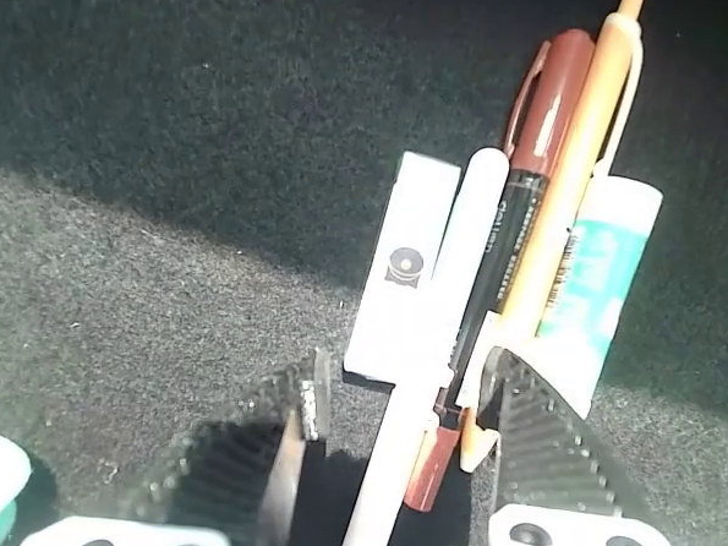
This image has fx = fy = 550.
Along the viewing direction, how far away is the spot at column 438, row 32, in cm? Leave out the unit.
16.5
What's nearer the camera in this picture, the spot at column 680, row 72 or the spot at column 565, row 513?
spot at column 565, row 513
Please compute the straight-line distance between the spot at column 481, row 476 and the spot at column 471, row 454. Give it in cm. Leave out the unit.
1.4
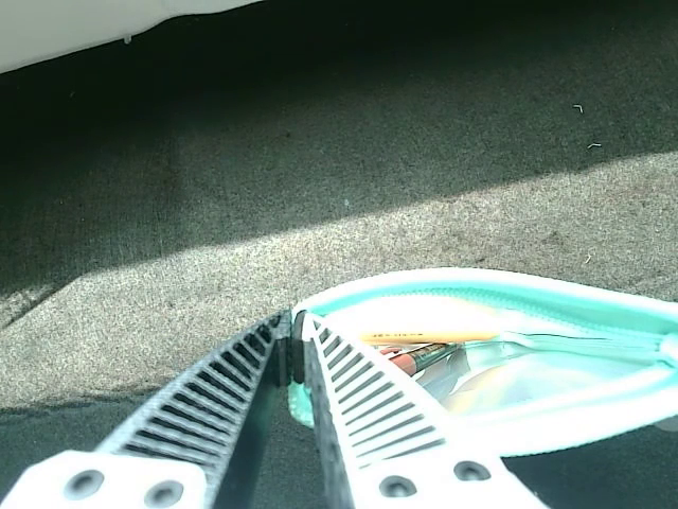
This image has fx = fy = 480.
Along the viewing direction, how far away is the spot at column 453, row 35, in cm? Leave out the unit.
27.8
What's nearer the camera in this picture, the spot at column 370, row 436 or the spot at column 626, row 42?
spot at column 370, row 436
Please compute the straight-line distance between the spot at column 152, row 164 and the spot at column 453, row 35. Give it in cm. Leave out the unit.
19.5
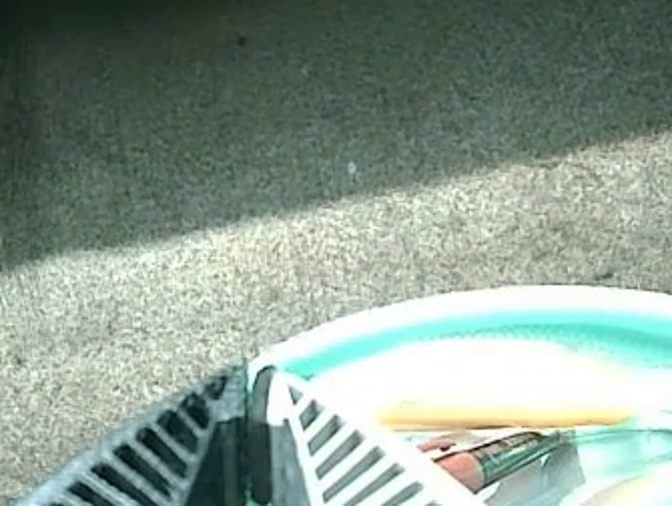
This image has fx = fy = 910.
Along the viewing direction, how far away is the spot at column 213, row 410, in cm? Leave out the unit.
12.9
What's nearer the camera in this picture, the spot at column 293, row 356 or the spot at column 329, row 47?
spot at column 293, row 356
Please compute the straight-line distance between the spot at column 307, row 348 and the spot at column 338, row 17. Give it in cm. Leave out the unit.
14.7
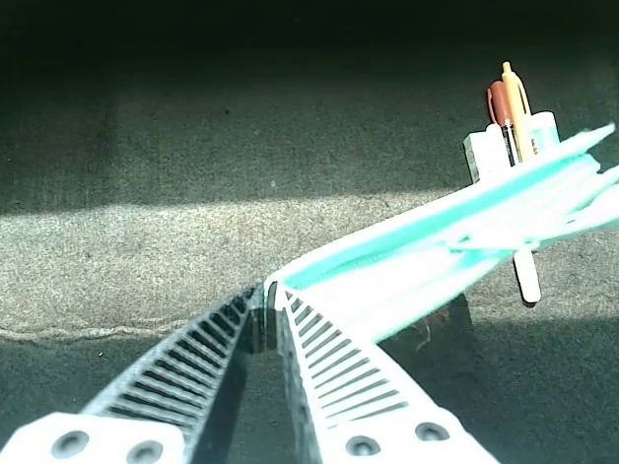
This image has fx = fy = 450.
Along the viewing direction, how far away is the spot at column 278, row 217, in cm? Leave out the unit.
30.6
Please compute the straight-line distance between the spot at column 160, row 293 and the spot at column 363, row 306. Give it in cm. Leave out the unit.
17.7
